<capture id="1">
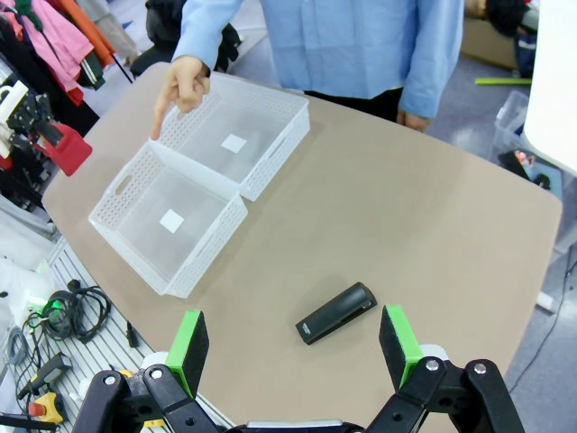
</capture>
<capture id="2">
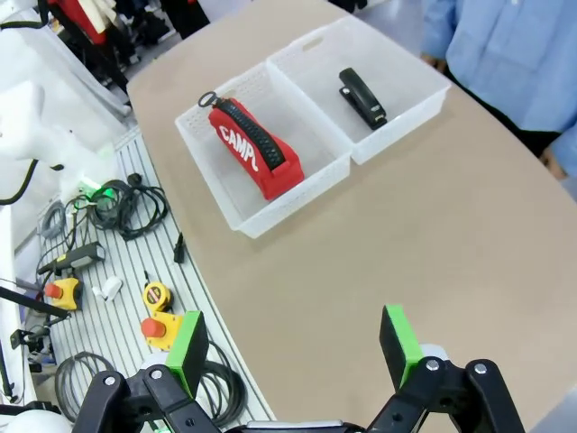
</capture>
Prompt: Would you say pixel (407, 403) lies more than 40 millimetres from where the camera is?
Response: yes

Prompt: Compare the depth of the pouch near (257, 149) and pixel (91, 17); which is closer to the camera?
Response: the pouch near (257, 149)

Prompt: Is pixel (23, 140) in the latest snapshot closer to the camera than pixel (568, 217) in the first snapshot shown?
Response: yes

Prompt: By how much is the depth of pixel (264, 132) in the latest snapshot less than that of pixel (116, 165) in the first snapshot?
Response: 280 millimetres

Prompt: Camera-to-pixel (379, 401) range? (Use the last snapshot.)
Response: ~393 millimetres

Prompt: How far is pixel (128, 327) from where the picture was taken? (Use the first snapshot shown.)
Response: ~686 millimetres

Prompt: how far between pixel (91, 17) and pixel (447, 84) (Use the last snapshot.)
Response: ~1840 millimetres

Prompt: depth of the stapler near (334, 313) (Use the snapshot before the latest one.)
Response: ~426 millimetres

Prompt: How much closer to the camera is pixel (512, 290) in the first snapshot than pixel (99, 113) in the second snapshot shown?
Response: 1349 millimetres

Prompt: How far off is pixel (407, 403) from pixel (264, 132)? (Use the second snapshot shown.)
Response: ~455 millimetres

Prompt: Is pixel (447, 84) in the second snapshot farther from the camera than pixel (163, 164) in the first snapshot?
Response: no

